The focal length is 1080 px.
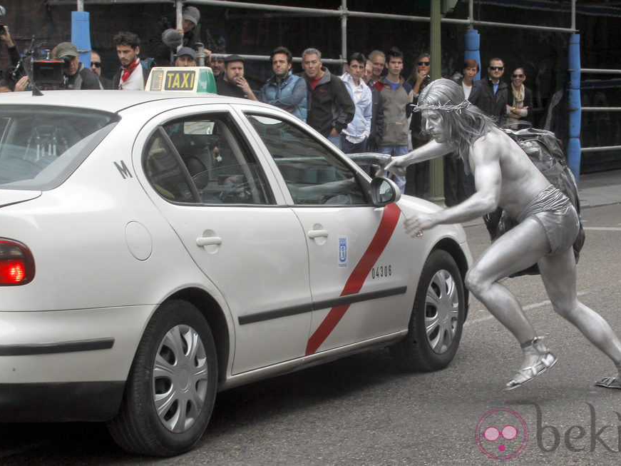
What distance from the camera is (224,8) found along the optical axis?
46.3ft

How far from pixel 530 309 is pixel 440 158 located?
22.6 feet

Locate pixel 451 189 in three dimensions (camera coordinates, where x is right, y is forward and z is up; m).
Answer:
(1.99, 15.17, 0.61)

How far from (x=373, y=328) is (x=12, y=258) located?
2.25 m

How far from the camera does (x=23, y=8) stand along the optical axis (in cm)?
1261

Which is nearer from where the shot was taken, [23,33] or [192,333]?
[192,333]

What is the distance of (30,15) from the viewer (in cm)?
1265

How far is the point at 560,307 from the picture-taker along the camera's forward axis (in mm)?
5724

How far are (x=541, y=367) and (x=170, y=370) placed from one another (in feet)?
6.74

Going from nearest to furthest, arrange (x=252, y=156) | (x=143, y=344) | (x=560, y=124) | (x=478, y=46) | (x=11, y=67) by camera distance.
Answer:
1. (x=143, y=344)
2. (x=252, y=156)
3. (x=11, y=67)
4. (x=478, y=46)
5. (x=560, y=124)

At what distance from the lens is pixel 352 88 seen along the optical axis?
13.0 m

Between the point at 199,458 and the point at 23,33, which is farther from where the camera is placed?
the point at 23,33

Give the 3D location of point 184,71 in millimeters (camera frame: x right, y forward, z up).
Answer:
(-824, 7060, 1052)

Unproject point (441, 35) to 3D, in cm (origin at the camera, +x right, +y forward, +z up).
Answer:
(212, 1743, 319)

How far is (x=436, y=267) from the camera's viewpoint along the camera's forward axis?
6.02m

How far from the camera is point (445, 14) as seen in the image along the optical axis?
16.4 metres

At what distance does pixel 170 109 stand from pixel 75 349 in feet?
4.14

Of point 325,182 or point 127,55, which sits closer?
point 325,182

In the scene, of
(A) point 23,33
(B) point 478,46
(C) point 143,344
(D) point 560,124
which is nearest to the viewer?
(C) point 143,344

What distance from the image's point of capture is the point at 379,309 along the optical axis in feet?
18.3

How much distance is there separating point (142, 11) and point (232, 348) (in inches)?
372

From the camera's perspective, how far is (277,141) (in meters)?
5.25

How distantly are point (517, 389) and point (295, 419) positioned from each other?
1344mm
